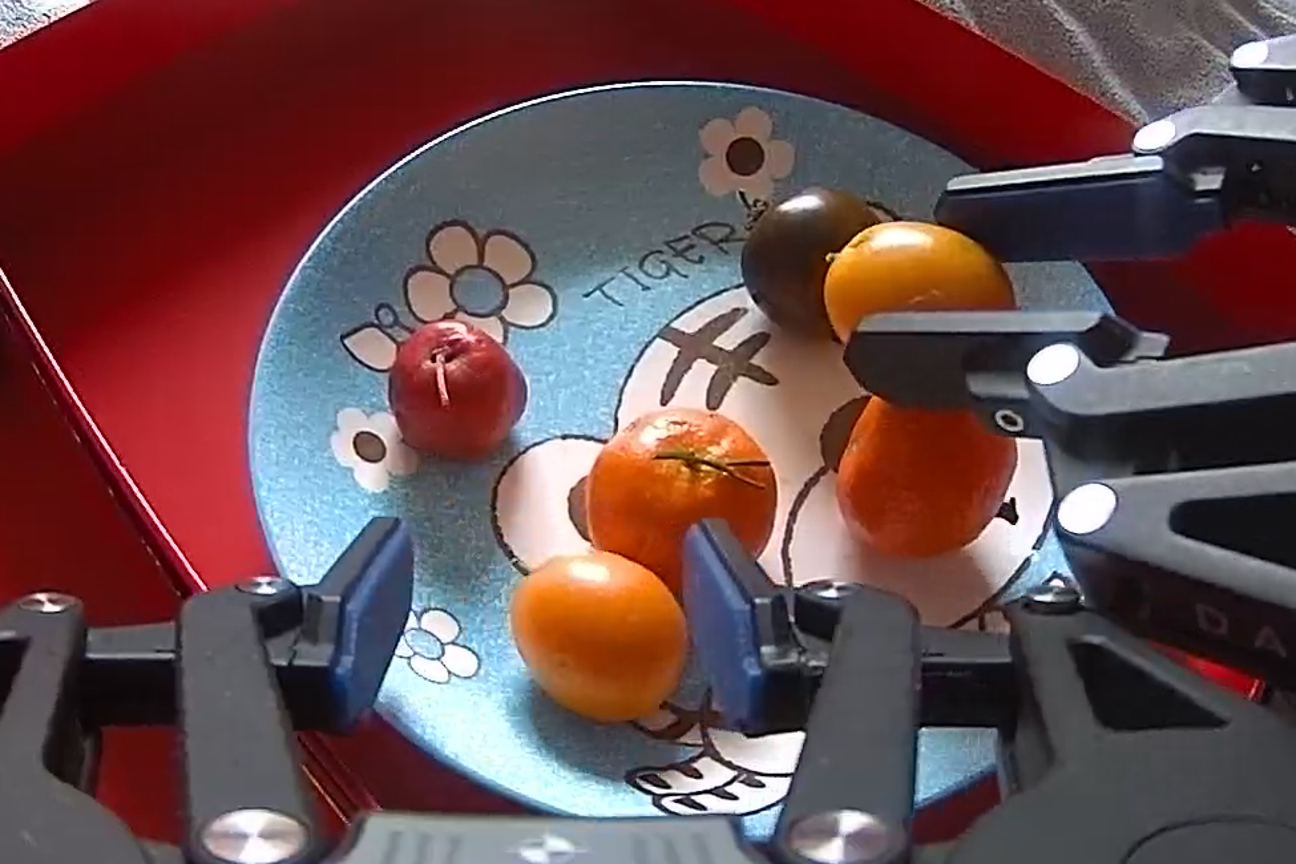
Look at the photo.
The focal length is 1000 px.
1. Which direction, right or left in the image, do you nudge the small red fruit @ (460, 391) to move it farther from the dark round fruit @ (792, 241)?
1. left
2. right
1
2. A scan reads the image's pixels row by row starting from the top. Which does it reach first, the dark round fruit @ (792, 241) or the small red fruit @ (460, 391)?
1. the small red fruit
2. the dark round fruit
2
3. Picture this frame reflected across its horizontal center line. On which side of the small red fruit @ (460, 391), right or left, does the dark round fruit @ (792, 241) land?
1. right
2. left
1
